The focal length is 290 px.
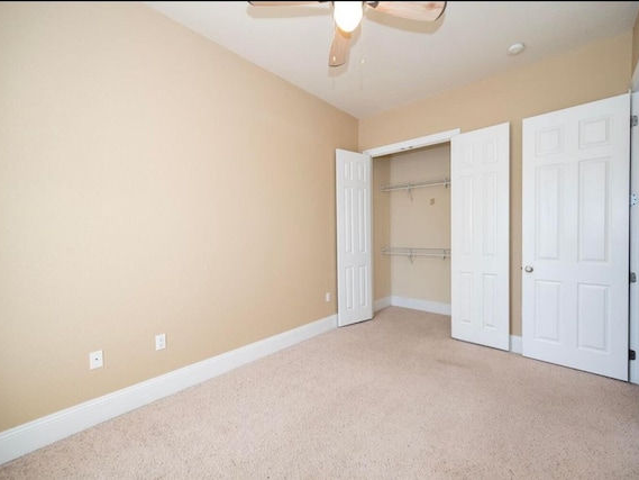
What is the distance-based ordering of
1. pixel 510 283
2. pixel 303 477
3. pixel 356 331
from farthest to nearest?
pixel 356 331 > pixel 510 283 > pixel 303 477

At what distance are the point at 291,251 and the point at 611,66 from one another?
9.47ft

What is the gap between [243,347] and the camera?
2548mm

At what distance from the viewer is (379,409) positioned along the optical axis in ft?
6.12

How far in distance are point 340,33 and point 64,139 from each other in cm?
132

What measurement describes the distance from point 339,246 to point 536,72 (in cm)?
233

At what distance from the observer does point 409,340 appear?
3066 mm

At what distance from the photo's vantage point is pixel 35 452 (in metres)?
1.56

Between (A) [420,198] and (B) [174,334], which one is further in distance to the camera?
(A) [420,198]

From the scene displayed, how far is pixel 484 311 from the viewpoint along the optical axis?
9.24 ft

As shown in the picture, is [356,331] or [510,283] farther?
[356,331]

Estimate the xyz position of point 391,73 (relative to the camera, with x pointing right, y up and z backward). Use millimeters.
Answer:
(494, 1136, -1991)

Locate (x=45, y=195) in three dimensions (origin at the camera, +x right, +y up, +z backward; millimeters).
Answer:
(-1305, 215, -1435)

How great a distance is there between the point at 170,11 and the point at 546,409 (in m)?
2.68

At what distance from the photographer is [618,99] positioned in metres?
2.06

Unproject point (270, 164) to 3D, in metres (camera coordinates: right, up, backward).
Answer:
(-0.45, 0.69, -2.70)

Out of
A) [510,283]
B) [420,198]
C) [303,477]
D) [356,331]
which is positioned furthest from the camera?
[420,198]

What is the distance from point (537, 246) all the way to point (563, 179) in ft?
1.88

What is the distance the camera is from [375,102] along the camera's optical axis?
10.0 feet

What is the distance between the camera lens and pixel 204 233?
2.19 m

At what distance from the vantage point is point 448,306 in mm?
3895

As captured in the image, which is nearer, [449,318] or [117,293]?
[117,293]

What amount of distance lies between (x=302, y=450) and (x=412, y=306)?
10.1 feet
